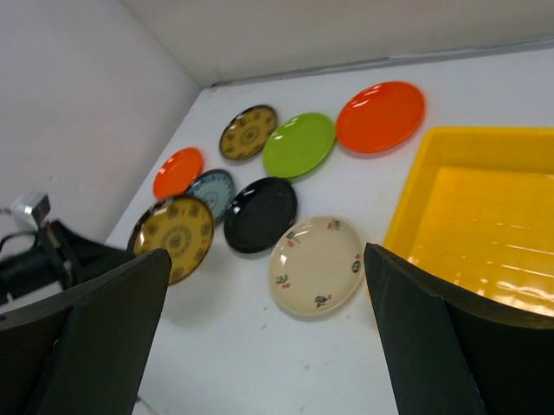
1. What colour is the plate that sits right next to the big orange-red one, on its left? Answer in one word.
Green
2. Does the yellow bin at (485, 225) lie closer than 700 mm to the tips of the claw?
Yes
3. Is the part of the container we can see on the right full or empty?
It looks empty
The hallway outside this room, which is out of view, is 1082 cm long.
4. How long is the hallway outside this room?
The hallway is 1082 cm long.
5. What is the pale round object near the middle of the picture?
A cream plate with small decorations
